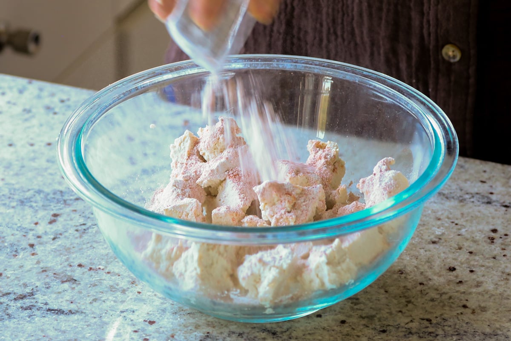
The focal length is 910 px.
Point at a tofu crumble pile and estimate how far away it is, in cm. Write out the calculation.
Location: (265, 203)
Edges: (148, 207), (391, 229)
Size in the image = √((391 − 148)² + (229 − 207)²) = 244 px
True size ≈ 16.1 cm
Distance from the camera = focal length × true size ÷ size in the image = 910 × 16.1 ÷ 244 = 60.0 cm
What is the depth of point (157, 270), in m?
0.572
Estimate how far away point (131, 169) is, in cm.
67.7
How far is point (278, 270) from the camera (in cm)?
54.9
